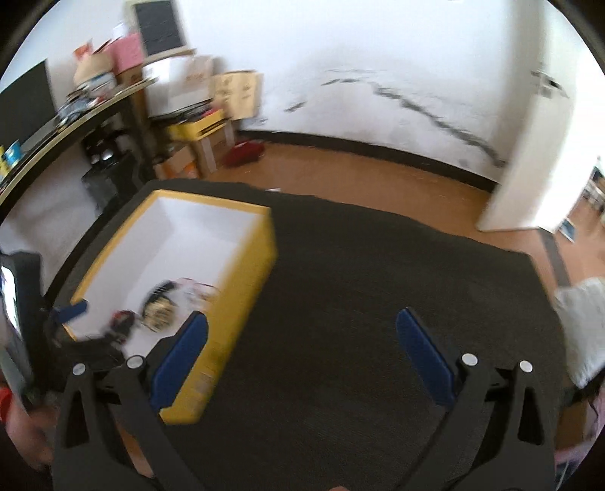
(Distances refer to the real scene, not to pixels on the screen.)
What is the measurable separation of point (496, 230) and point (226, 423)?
5.017 feet

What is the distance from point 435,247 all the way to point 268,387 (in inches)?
15.36

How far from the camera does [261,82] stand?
4.180 ft

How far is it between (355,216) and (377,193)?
861mm

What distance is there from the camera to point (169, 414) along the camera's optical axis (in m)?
0.171

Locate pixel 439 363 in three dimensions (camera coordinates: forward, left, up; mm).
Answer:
(67, -50, -43)

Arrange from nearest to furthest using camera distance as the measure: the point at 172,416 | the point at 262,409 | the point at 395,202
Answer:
the point at 172,416 < the point at 262,409 < the point at 395,202

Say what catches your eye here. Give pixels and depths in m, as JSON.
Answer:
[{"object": "box", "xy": [249, 279], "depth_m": 0.319}, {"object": "dark textured tabletop", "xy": [378, 302], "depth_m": 0.343}]

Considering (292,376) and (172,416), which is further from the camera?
(292,376)

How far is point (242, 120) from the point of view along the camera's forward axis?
1547 mm

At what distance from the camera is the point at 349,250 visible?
1.339 feet

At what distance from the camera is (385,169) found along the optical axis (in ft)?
4.589

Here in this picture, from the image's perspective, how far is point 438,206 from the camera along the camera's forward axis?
1.178 meters

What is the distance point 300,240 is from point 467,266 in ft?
1.109

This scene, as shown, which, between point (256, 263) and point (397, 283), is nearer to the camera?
point (256, 263)

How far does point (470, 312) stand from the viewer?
317 millimetres

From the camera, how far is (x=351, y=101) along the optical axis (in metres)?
1.237

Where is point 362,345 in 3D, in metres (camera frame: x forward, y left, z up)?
(0.300, -0.083, -0.139)
